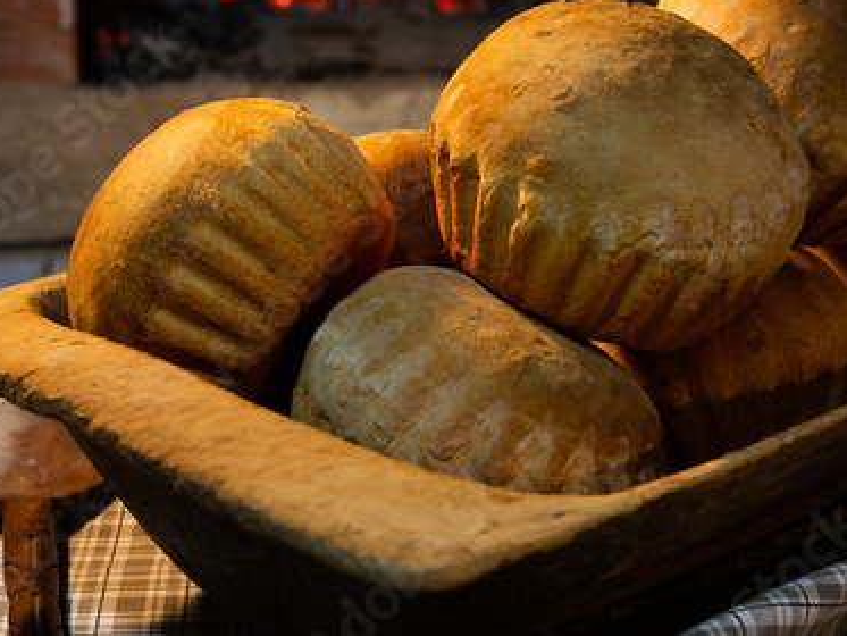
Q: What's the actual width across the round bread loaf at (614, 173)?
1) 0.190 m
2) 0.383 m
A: 1
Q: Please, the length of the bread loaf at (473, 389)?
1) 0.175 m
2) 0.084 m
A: 1
